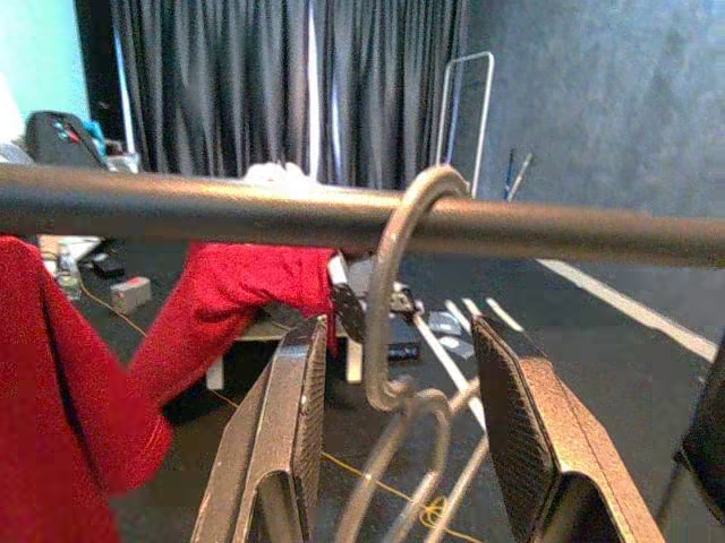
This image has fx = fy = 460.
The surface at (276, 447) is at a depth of three inches.
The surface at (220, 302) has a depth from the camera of forty-five inches.
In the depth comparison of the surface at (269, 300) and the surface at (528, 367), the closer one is the surface at (528, 367).
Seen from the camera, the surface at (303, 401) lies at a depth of three inches.
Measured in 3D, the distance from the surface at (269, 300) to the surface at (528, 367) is forty-four inches.
